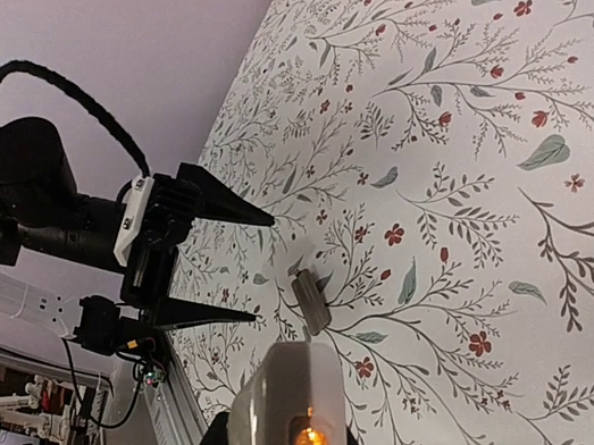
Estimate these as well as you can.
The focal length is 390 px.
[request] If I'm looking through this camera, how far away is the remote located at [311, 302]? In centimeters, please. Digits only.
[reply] 31.3
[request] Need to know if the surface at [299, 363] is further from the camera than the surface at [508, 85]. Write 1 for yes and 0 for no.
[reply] 0
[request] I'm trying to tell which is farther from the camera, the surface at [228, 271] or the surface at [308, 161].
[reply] surface at [228, 271]
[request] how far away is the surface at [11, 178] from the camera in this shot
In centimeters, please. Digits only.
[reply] 19.3
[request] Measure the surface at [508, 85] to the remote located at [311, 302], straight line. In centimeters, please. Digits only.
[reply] 22.3
